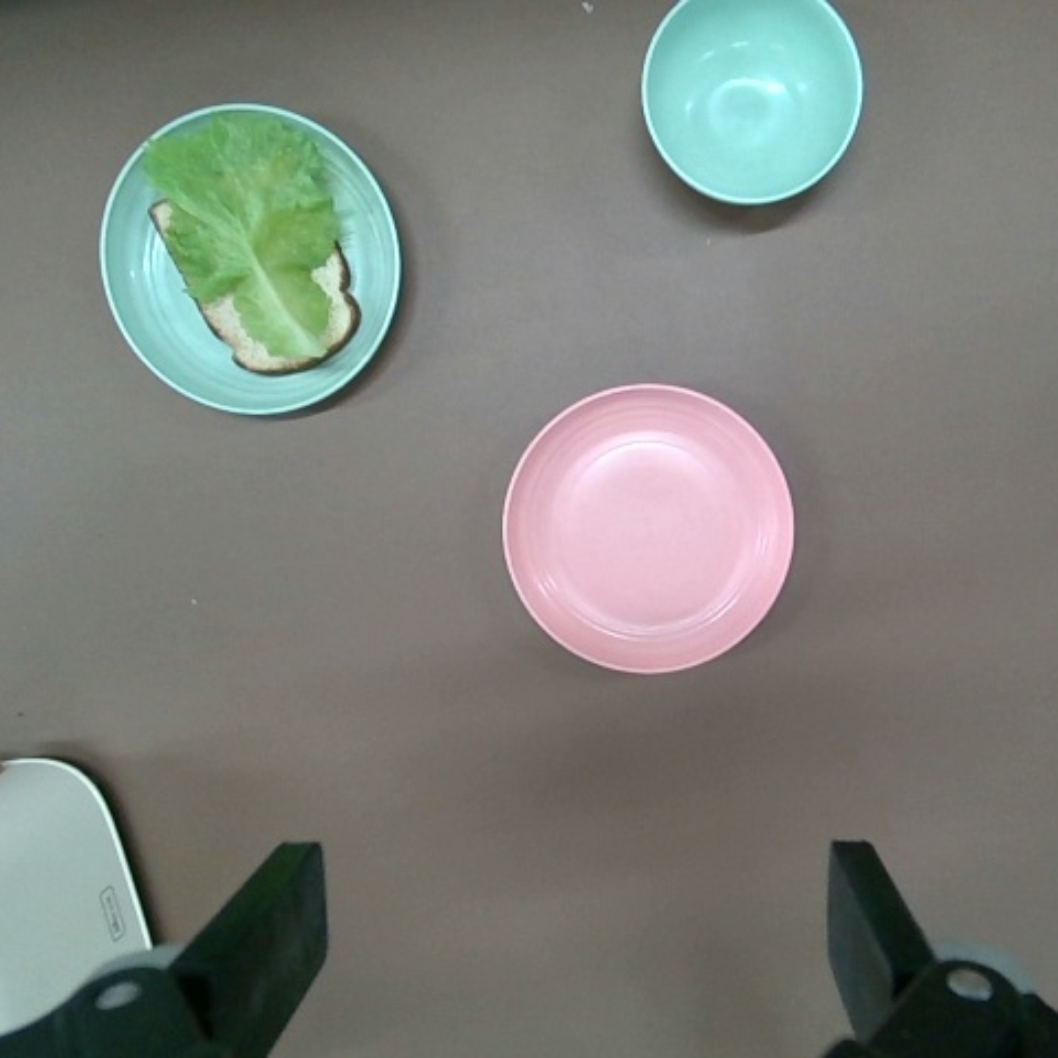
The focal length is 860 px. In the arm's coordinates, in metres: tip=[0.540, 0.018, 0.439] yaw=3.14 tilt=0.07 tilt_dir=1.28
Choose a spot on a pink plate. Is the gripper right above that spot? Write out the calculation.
Pink plate: at (649, 512)
Where the gripper would land: (631, 531)
Offset right in the picture: about 0.013 m
Offset up in the picture: about 0.013 m
Picture right, in the arm's axes = (cos(yaw), sin(yaw)) = (cos(3.14), sin(3.14)) = (-1.000, 0.002)
Picture up, in the arm's axes = (-sin(yaw), cos(yaw)) = (-0.002, -1.000)
Move = offset right * picture right + offset up * picture up = 0.013 * (-1.000, 0.002) + 0.013 * (-0.002, -1.000) = (-0.013, -0.013) m
Goal = tip + move = (0.540, 0.018) + (-0.013, -0.013) = (0.527, 0.005) m
Length of the move = sqrt((-0.013)^2 + (-0.013)^2) = 0.018 m
Lined up (within 0.02 m)? 0.018 < 0.02, so yes
